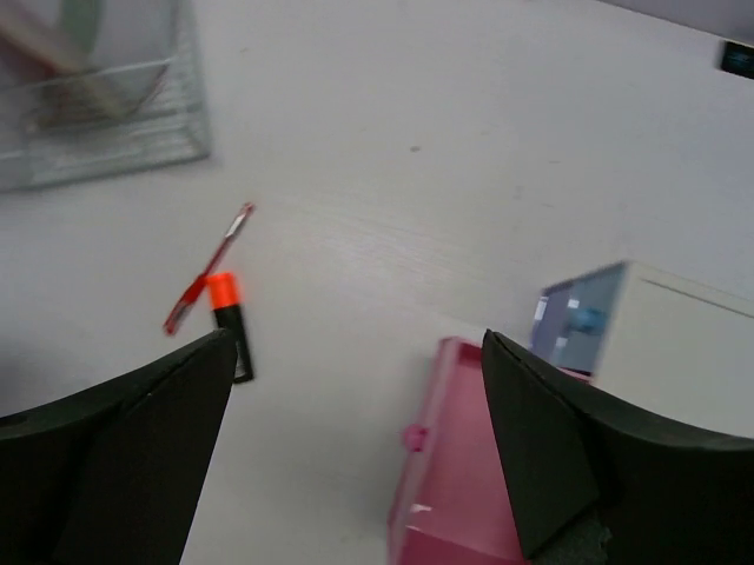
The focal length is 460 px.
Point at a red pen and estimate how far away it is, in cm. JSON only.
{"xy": [186, 300], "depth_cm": 44.8}
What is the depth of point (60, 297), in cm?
45.2
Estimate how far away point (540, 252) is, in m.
0.455
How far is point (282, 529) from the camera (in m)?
0.428
